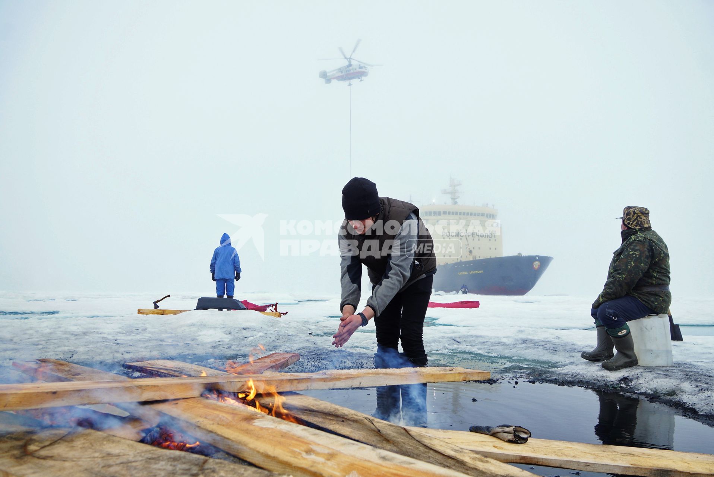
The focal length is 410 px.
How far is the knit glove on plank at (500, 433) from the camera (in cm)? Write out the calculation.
Edge pixels: (469, 428), (530, 436)
True span ≈ 27.7 cm
Apparent span = √((530 - 469)² + (436 - 428)²) = 62 px
Distance from the camera = focal length · true span / apparent span = 410 · 27.7 / 62 = 183.2 cm
